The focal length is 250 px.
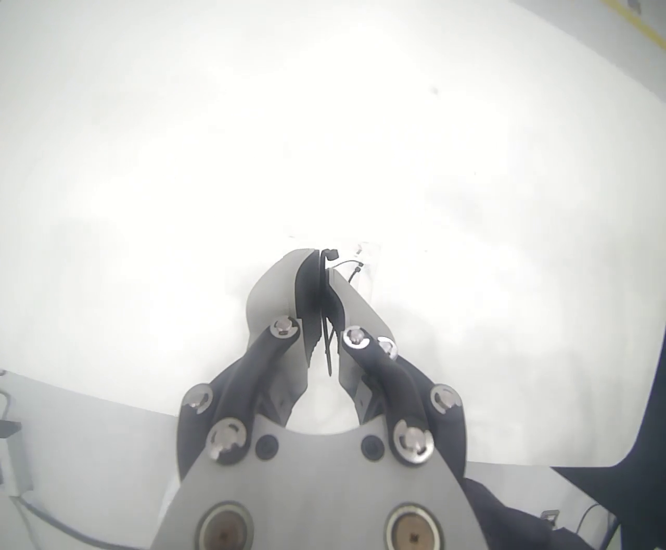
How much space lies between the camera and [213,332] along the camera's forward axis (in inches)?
9.78

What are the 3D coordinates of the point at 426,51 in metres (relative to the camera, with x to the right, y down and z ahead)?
(0.122, -0.263, 0.276)

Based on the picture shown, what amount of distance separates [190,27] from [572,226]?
0.509 meters

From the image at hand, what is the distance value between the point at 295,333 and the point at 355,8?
0.375 m

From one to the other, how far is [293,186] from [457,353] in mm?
262

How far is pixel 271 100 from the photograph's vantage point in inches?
10.07

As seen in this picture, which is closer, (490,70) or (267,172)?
(267,172)

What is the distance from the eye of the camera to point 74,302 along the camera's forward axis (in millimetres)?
231

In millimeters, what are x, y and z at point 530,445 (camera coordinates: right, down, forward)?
(267, 220, 296)

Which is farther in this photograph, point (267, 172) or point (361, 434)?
point (267, 172)

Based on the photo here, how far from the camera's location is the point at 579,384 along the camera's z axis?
30.3cm

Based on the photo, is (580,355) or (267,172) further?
(580,355)

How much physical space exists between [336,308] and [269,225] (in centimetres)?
16.9

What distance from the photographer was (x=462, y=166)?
0.282 meters

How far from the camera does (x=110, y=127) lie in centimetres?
23.5

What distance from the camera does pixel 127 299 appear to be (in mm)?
238

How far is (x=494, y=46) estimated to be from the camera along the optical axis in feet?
0.941

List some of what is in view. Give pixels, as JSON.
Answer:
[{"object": "tie", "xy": [328, 340]}]
